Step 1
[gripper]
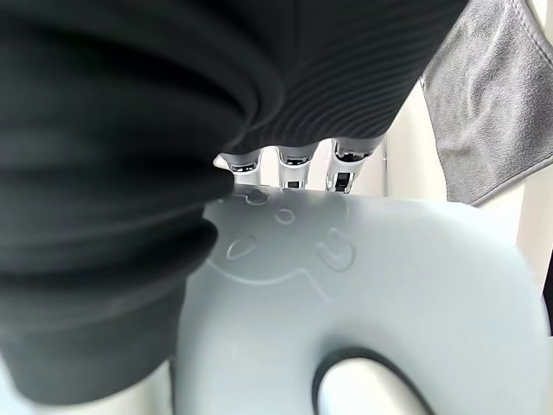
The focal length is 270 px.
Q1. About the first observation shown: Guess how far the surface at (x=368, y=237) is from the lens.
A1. That's 9.6 centimeters.

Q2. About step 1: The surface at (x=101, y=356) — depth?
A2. Roughly 6.4 centimeters from the viewpoint.

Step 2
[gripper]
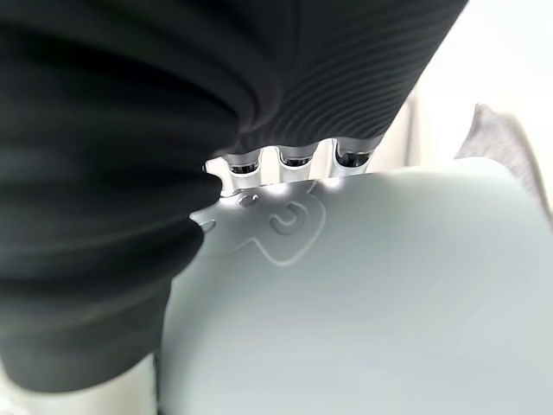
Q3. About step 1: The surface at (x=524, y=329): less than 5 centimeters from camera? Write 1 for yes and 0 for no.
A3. 0

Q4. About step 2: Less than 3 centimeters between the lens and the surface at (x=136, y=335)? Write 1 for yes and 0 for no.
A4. 0

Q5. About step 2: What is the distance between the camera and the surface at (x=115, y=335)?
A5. The depth is 6.4 centimeters.

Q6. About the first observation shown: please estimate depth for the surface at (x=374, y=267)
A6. Roughly 9.1 centimeters.

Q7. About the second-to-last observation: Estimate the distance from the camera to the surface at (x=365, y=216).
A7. 10.1 centimeters, roughly.

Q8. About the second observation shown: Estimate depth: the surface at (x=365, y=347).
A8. Roughly 7.2 centimeters from the viewpoint.

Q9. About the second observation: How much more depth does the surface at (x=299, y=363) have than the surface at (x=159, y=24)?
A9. Roughly 2.5 centimeters farther from the camera.

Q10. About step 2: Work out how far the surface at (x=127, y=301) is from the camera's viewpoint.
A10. It's 6.2 centimeters away.

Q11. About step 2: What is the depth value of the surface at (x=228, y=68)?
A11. 5.6 centimeters.

